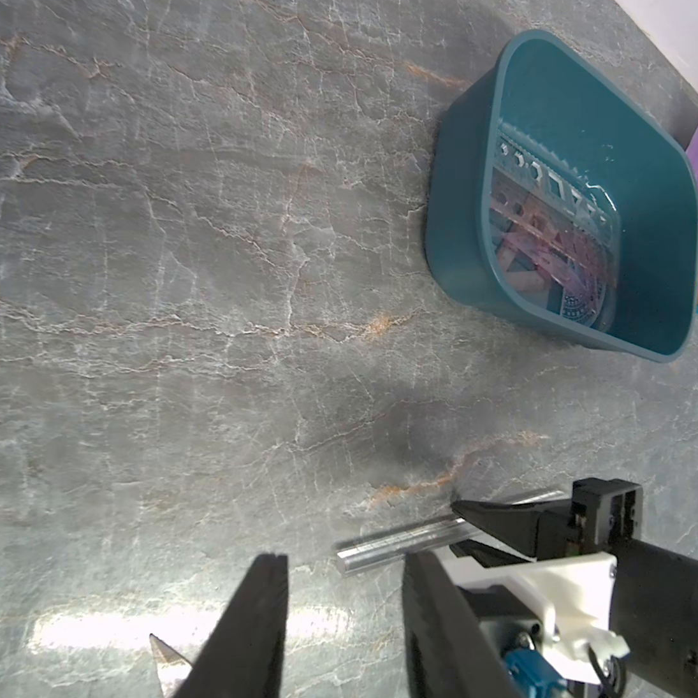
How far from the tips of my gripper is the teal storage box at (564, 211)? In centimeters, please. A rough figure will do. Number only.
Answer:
36
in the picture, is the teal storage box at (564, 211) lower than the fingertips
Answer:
no
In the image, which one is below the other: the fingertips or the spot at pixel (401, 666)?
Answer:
the spot at pixel (401, 666)
